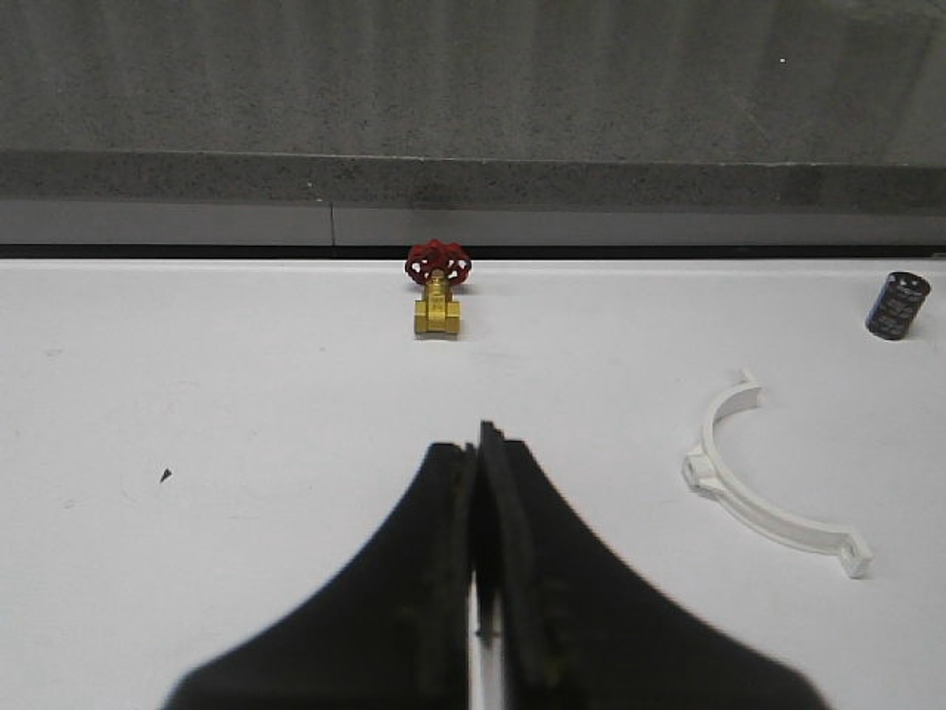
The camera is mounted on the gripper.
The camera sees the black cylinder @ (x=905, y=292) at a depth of 52.6 centimeters.
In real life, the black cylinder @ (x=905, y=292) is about 5.1 centimeters long.
